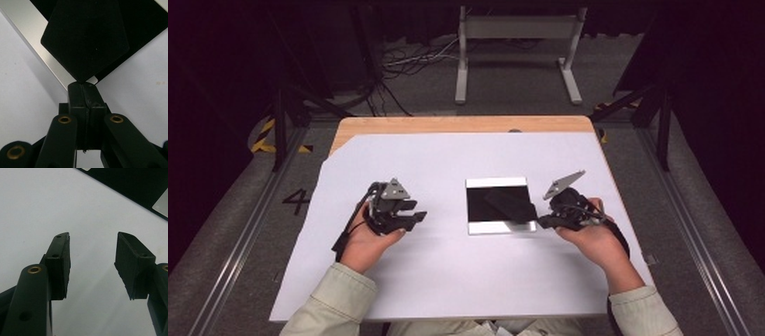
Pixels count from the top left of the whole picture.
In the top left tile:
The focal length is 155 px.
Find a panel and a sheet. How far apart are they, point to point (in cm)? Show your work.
Panel: at (27, 27), depth: about 16.1 cm
Sheet: at (88, 36), depth: about 8.8 cm
Gap across the image: about 6.2 cm
Depth gap = 16.1 - 8.8 = 7.3 cm
Straight-line distance = sqrt(gap across the image^2 + depth gap^2) = sqrt(6.2^2 + 7.3^2) = 9.6 cm
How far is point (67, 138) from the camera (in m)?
0.059
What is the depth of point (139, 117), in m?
0.143
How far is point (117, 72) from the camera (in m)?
0.152
